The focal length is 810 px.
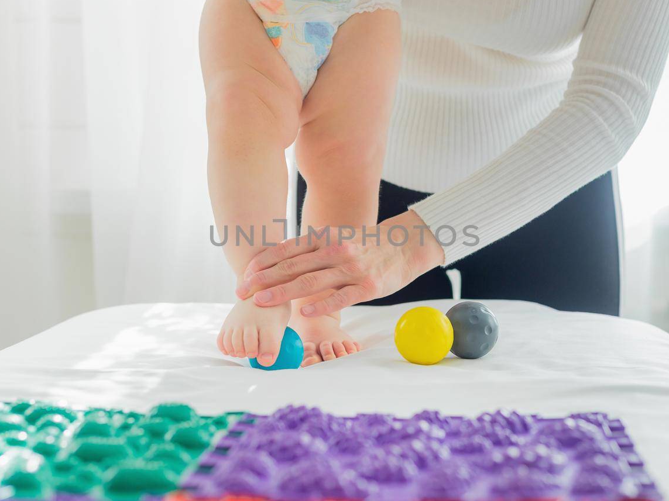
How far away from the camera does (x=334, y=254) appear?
0.92m

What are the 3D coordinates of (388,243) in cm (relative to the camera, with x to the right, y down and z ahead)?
(6, -1, 96)

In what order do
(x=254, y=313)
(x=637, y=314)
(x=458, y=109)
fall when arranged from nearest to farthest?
(x=254, y=313)
(x=458, y=109)
(x=637, y=314)

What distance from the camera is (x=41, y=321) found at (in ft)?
7.19

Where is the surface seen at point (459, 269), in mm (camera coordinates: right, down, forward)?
(233, 36, 1507)

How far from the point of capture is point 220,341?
0.97 meters

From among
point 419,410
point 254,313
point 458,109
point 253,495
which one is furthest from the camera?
point 458,109

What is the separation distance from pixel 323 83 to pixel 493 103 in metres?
0.41

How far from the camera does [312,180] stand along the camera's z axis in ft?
3.78

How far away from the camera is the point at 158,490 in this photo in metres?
0.55

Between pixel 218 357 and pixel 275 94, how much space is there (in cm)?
35

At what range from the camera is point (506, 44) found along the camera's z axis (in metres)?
1.24

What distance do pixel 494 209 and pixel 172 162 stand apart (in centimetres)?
123

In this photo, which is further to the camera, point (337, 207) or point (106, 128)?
point (106, 128)

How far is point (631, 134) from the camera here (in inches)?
41.2

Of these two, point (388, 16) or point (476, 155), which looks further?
point (476, 155)

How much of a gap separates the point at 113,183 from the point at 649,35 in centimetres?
146

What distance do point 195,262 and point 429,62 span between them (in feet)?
3.23

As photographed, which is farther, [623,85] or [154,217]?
[154,217]

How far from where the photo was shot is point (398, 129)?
1474mm

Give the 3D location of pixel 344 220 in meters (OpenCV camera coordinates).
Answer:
(0.01, -0.04, 1.12)

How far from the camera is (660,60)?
105 cm

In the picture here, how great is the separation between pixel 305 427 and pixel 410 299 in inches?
34.5
